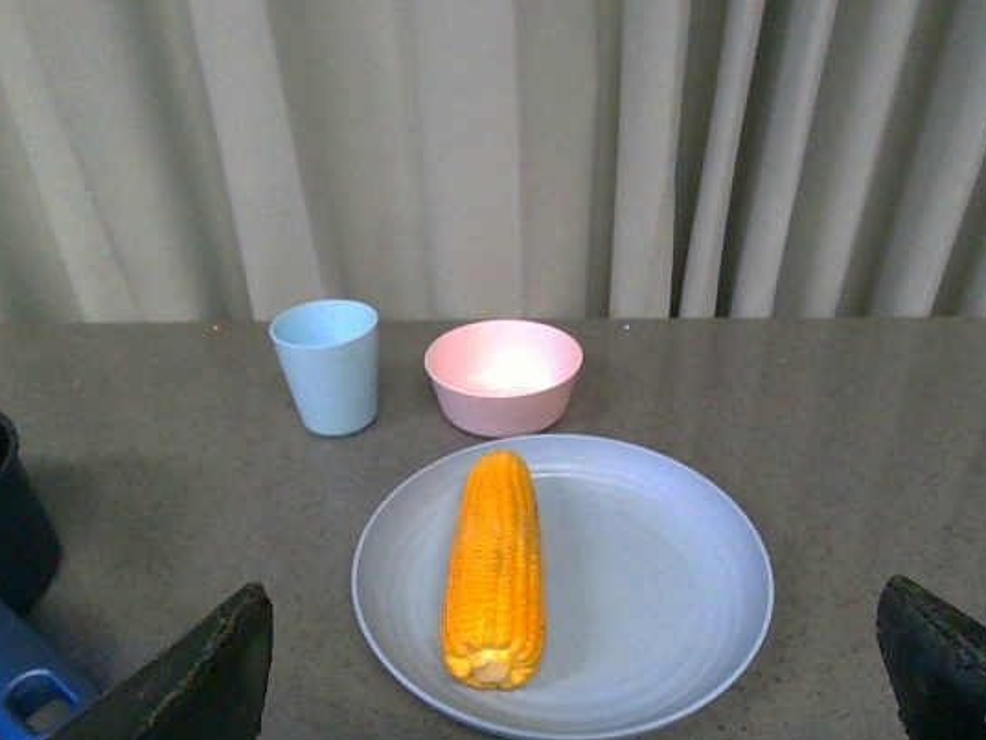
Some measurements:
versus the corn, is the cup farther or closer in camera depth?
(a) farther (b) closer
(a)
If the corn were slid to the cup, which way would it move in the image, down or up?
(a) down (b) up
(b)
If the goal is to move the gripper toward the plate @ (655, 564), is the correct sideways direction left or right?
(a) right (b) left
(a)
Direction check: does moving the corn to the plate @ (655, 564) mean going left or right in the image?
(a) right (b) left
(a)
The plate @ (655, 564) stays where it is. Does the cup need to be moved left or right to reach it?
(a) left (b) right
(b)
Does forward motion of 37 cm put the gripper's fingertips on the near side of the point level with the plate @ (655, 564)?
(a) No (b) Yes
(a)
